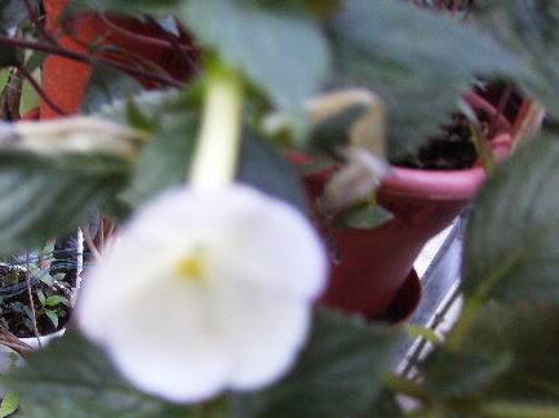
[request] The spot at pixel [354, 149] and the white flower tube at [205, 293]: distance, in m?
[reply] ~0.041 m
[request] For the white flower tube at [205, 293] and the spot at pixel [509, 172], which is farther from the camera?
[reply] the spot at pixel [509, 172]
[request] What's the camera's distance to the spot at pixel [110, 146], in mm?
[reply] ~157 mm
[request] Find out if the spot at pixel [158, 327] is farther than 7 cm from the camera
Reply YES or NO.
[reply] YES
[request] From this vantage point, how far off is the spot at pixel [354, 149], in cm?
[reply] ~16.2 cm
